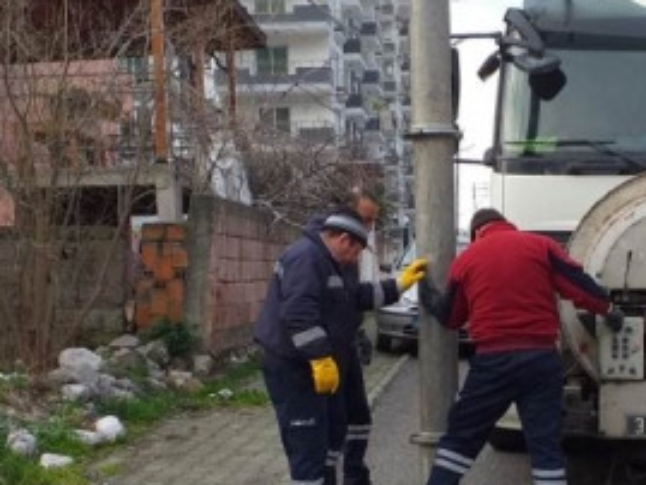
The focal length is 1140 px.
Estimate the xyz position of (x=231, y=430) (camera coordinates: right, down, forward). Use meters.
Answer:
(-0.67, 1.42, 8.81)

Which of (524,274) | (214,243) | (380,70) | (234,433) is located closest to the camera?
(524,274)

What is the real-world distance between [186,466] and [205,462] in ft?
0.61

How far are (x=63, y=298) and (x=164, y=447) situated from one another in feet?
8.31

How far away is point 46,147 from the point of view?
31.7 feet

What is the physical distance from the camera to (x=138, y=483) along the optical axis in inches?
275

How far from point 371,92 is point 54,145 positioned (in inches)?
2357

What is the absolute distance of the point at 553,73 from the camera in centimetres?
659

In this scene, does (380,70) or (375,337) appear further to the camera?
(380,70)

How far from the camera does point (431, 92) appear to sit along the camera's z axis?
6003mm

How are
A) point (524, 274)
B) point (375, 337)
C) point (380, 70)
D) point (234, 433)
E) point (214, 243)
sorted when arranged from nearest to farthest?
point (524, 274) → point (234, 433) → point (214, 243) → point (375, 337) → point (380, 70)

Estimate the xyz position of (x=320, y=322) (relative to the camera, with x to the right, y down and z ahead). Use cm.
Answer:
(-1, 39, 563)

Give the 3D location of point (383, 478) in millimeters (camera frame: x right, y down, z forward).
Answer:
(401, 1561, 7575)

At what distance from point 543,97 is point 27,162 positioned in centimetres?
470

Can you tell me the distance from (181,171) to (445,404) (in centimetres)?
754

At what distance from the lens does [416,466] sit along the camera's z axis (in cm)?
794

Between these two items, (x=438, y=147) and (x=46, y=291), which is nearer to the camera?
(x=438, y=147)

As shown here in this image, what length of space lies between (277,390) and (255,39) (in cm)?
1118

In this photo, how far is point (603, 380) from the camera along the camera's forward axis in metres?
5.64

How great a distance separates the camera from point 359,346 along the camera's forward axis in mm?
6592

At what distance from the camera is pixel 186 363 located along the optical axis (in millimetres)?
10955

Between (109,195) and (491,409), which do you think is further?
(109,195)

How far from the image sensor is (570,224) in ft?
20.9
